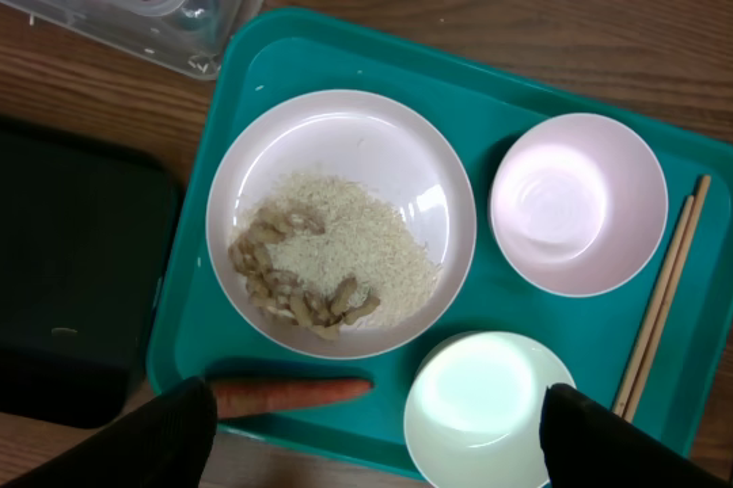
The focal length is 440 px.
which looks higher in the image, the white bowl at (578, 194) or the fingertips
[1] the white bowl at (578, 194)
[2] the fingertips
[1] the white bowl at (578, 194)
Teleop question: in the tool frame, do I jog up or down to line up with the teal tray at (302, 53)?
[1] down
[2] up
[2] up
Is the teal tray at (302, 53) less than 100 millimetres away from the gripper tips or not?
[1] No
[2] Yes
[1] No
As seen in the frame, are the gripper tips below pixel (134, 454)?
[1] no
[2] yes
[1] no
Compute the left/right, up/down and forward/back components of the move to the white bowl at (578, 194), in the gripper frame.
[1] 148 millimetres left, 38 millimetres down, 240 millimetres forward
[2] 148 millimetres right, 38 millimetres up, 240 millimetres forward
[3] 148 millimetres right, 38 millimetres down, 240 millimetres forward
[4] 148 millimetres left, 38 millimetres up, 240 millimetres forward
[3] 148 millimetres right, 38 millimetres down, 240 millimetres forward
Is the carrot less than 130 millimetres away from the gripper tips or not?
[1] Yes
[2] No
[2] No
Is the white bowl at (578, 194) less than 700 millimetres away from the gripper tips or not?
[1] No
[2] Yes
[2] Yes
